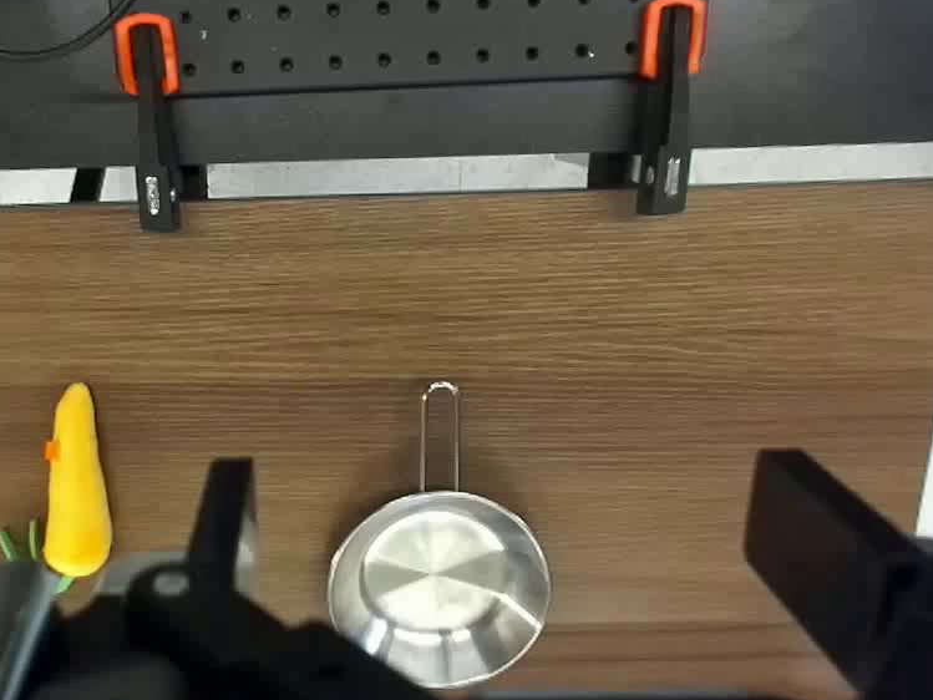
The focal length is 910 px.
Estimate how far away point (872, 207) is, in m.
0.50
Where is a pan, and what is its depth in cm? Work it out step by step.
Pixel: (437, 582)
Edges: (382, 504), (550, 597)
Apparent span = sqrt((550 - 382)^2 + (597 - 504)^2) = 192 px
Actual span: about 11.8 cm
Distance from the camera = focal length * actual span / apparent span = 910 * 11.8 / 192 = 55.9 cm
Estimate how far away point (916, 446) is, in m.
0.55
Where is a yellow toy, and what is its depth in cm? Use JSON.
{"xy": [79, 495], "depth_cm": 51.5}
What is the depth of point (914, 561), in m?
0.12
